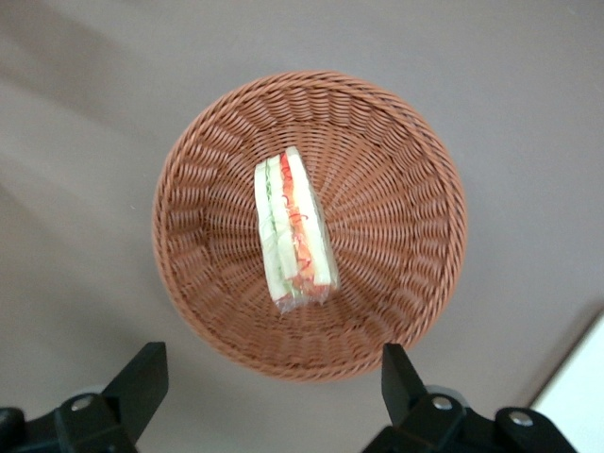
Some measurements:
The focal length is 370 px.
How much is the width of the sandwich (cm)? Roughly is fine.
=> 6 centimeters
How far away from the viewer does the basket sit (cm)? Roughly is fine.
=> 37 centimeters
